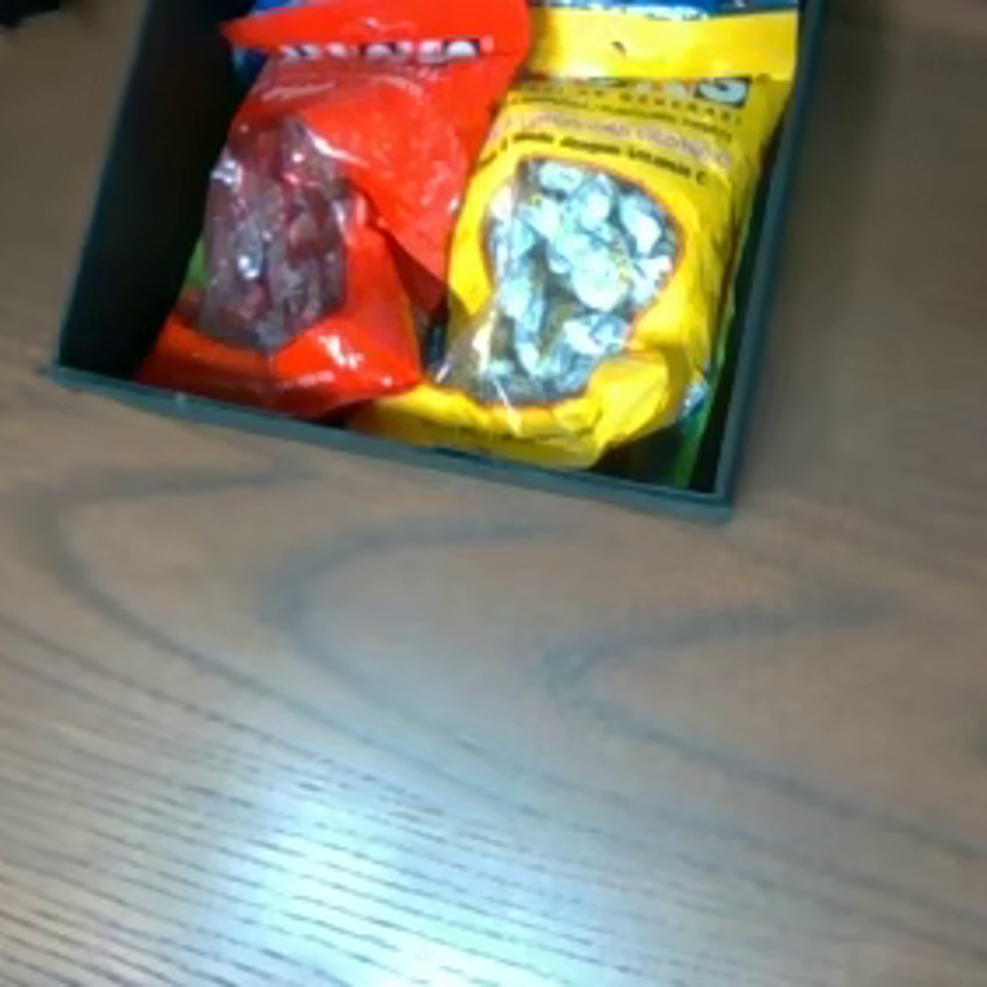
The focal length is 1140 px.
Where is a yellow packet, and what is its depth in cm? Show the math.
Pixel: (621, 162)
Opposite edges: (503, 454), (700, 20)
Apparent span = √((700 - 503)² + (454 - 20)²) = 477 px
Real span ≈ 14.1 cm
Distance from the camera = focal length · real span / apparent span = 1140 · 14.1 / 477 = 33.7 cm
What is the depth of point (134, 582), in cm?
39.9
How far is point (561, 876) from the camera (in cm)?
36.0
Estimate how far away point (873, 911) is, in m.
0.343
